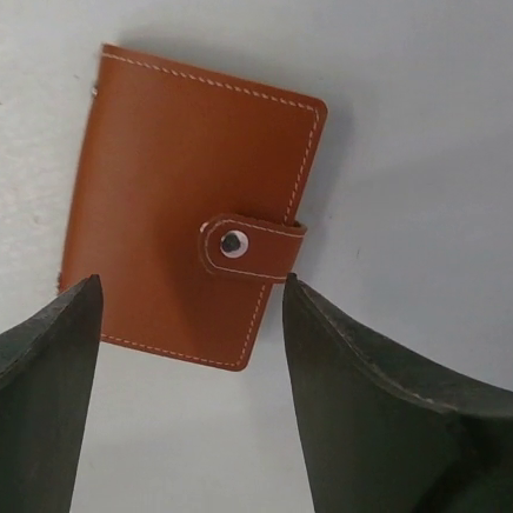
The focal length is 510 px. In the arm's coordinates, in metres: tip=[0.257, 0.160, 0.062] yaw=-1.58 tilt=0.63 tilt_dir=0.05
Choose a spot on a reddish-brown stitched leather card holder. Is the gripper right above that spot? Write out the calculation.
Reddish-brown stitched leather card holder: pixel (186, 233)
Spot straight below the gripper: (194, 256)
Offset right in the image: about -0.003 m
Offset up in the image: about 0.008 m
Image right, in the arm's axes = (cos(yaw), sin(yaw)) = (cos(-1.58), sin(-1.58)) = (-0.009, -1.000)
Image up, in the arm's axes = (-sin(yaw), cos(yaw)) = (1.000, -0.009)
Move = offset right * image right + offset up * image up = -0.003 * (-0.009, -1.000) + 0.008 * (1.000, -0.009) = (0.008, 0.003) m
Goal = tip + move = (0.257, 0.160) + (0.008, 0.003) = (0.265, 0.163) m
Distance to move = sqrt(0.008^2 + 0.003^2) = 0.009 m
Lined up (within 0.02 m)? 0.009 < 0.02, so yes
